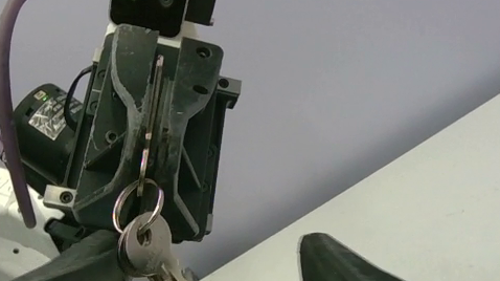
State the lateral offset of the dangling key seen at x=148, y=247 with respect to the gripper tips. Answer in a sentence.

Measured sideways from the fingers, the position of the dangling key seen at x=148, y=247 is 2.1 cm left.

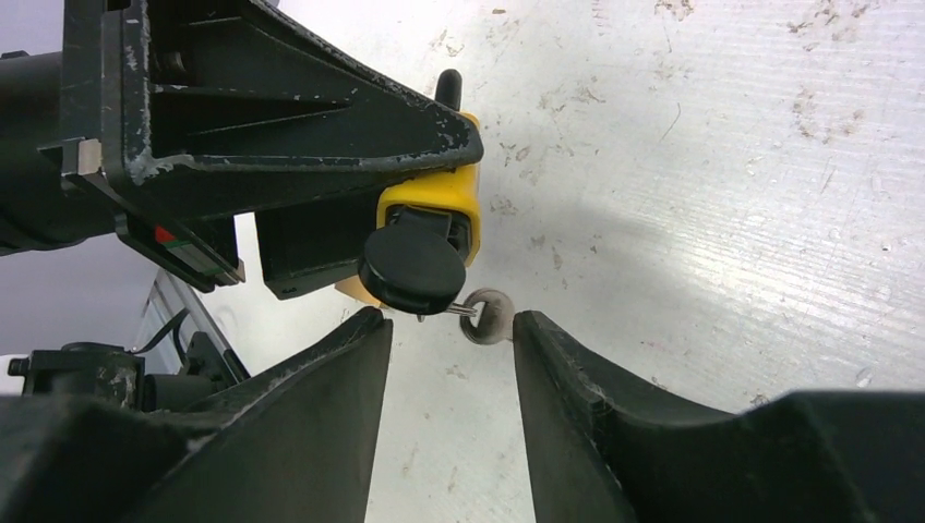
State the lateral offset of the black-headed key seen at x=412, y=267 with respect to the gripper tips. Answer in a sentence.

Measured sideways from the fingers, the position of the black-headed key seen at x=412, y=267 is 0.7 cm left.

